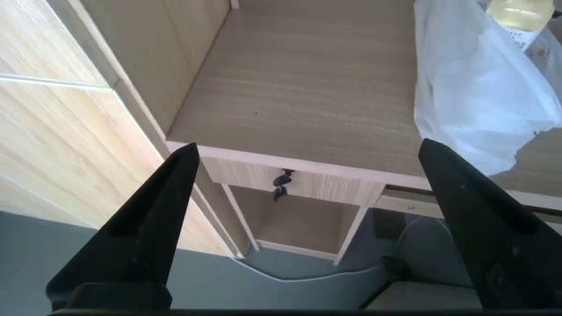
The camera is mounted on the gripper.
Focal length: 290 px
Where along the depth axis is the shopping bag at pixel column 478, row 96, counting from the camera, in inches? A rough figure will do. 11 inches
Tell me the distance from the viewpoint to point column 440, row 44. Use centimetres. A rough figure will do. 36 centimetres
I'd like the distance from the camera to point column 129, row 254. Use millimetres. 76 millimetres
